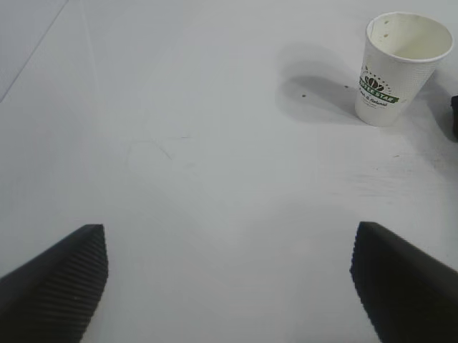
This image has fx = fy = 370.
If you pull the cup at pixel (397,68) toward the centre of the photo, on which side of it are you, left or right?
Left

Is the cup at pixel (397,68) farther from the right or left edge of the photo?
Left

